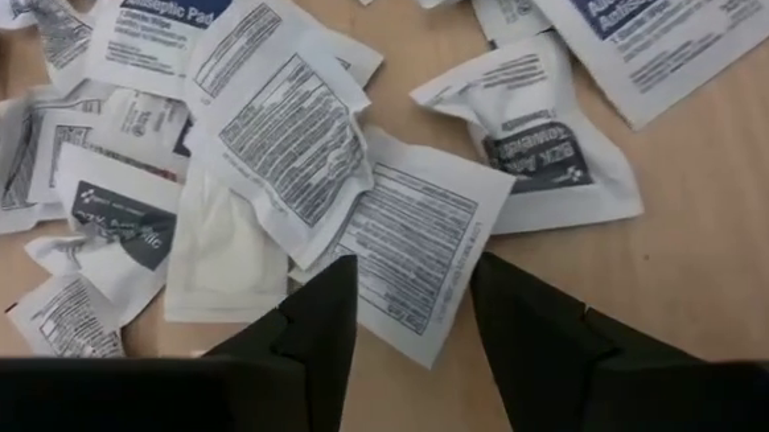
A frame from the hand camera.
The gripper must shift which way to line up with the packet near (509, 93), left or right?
right
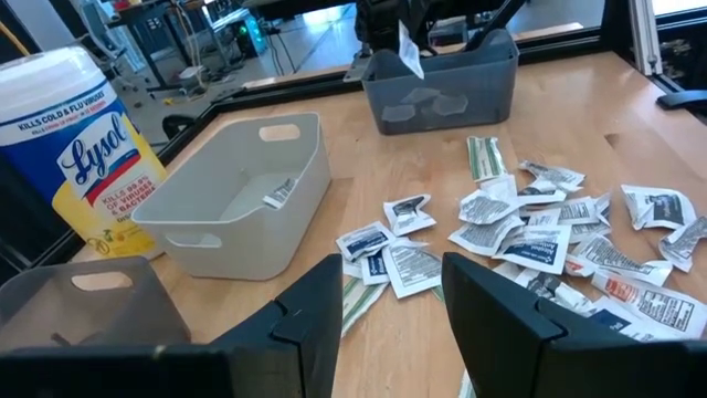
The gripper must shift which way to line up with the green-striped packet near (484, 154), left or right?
right
